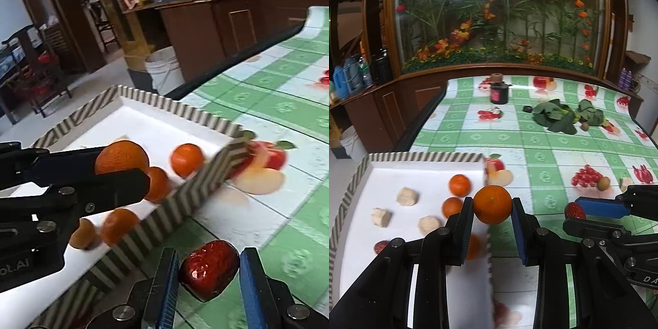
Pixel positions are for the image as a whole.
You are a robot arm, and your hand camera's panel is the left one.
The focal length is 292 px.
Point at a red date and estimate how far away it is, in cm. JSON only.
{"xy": [209, 269], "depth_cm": 11.0}
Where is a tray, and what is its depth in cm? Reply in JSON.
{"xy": [154, 127], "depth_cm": 34.1}
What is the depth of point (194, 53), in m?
1.54
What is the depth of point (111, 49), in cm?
377.9
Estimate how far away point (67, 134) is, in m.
0.35
